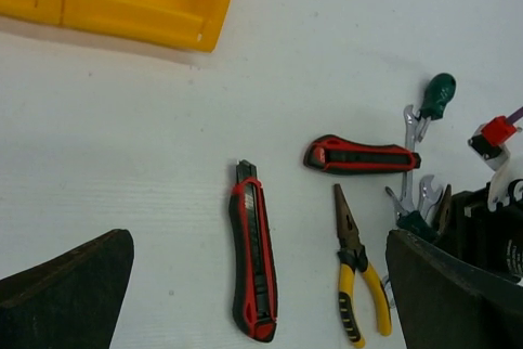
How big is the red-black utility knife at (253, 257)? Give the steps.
Real span ≈ 15.4 cm
Endpoints: (249, 162), (257, 340)
Span in pixels = √((257 − 249)² + (340 − 162)²) = 178 px
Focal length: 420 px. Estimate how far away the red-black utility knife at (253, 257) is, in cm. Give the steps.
Distance = focal length × real span / span in pixels = 420 × 15.4 / 178 = 36.3 cm
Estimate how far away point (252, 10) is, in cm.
42.4
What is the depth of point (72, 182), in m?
0.319
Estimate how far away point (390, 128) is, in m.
0.494
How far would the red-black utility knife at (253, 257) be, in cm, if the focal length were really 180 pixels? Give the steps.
Distance = focal length × real span / span in pixels = 180 × 15.4 / 178 = 15.6 cm
